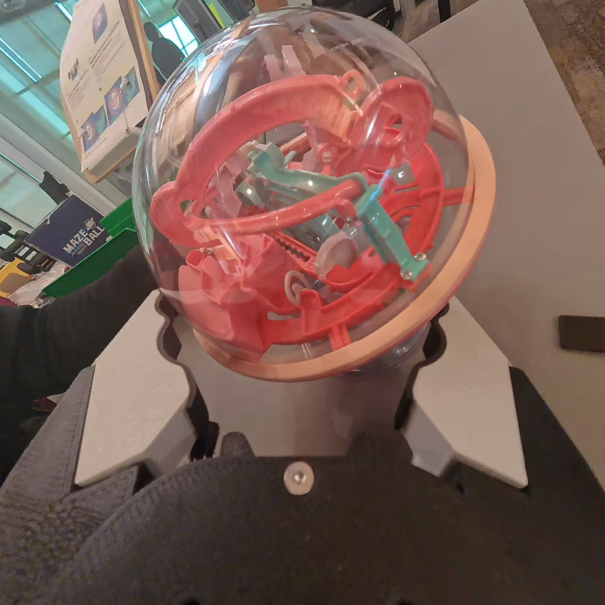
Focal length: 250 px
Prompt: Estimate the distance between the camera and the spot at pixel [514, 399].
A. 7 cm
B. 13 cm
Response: A

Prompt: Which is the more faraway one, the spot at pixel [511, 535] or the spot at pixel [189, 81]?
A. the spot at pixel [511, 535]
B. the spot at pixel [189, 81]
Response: B

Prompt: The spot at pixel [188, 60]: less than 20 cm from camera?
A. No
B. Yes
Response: B

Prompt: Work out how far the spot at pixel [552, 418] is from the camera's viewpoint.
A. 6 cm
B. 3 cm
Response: A

